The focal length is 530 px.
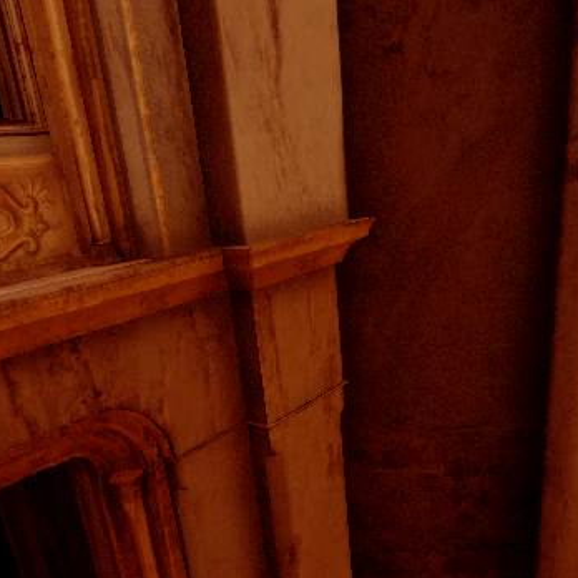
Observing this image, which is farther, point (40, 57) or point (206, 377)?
point (206, 377)

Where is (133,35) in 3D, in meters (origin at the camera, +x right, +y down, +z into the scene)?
(-0.60, -0.94, 2.16)

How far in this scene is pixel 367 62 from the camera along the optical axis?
12.4 ft

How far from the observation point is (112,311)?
2071mm

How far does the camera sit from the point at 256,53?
2.40 m

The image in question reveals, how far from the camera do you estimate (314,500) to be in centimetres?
301

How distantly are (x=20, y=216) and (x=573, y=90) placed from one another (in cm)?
301

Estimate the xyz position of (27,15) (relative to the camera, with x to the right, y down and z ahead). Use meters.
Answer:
(-1.00, -1.01, 2.12)

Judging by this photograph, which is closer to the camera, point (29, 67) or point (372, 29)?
point (29, 67)

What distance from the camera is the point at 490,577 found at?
14.2 feet

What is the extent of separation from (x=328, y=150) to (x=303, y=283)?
0.66 meters

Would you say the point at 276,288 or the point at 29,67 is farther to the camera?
the point at 276,288

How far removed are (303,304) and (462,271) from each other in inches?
61.9

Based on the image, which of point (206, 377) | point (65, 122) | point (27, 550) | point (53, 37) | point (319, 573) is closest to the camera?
point (53, 37)

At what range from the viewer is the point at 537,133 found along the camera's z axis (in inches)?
143

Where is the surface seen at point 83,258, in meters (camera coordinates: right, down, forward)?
(-0.89, -0.12, 2.27)

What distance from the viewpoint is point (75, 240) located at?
7.42ft

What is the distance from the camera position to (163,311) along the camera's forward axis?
233 centimetres

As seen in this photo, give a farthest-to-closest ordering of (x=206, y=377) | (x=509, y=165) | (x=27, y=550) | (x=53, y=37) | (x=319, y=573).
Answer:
(x=27, y=550) > (x=509, y=165) > (x=319, y=573) > (x=206, y=377) > (x=53, y=37)

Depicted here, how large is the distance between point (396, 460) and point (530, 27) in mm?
3089

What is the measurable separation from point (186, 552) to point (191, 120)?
2.07 m

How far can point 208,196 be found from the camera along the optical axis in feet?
8.09

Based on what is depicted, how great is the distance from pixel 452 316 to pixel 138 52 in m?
2.76
